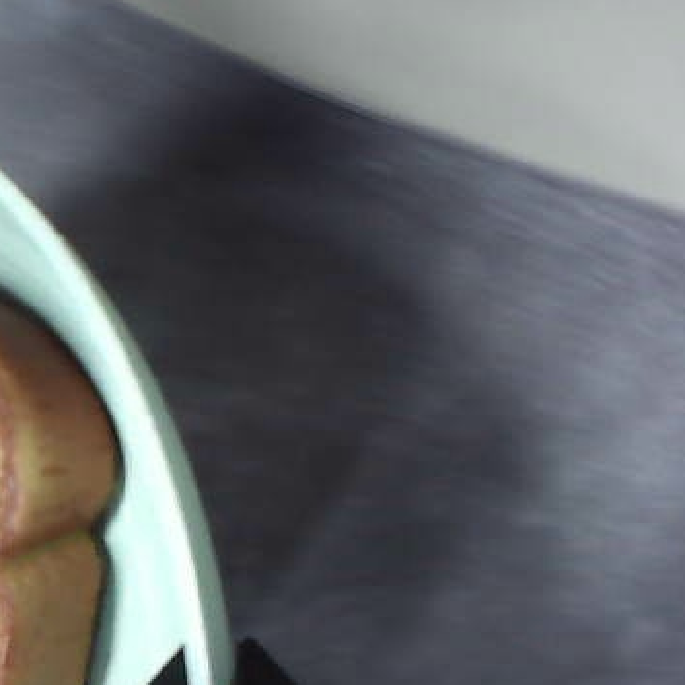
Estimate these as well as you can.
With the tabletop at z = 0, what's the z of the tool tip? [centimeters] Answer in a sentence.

The tool tip's height over the tabletop is 6.3 cm.

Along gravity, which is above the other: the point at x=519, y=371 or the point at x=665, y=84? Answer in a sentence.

Of the point at x=519, y=371 and the point at x=665, y=84, the point at x=665, y=84 is higher.

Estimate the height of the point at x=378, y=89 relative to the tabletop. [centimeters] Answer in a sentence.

The point at x=378, y=89 is 2.6 cm above the tabletop.

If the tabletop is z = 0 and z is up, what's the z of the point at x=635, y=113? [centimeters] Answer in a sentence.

The point at x=635, y=113 is 3.0 cm above the tabletop.

